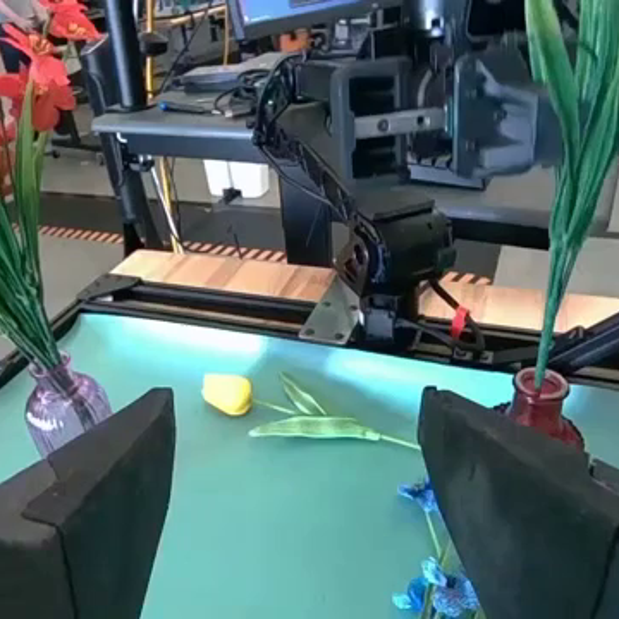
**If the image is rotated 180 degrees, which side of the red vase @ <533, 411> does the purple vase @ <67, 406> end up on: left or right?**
right

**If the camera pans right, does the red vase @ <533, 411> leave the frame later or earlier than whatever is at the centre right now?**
later

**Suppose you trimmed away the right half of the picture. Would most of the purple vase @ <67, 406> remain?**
yes

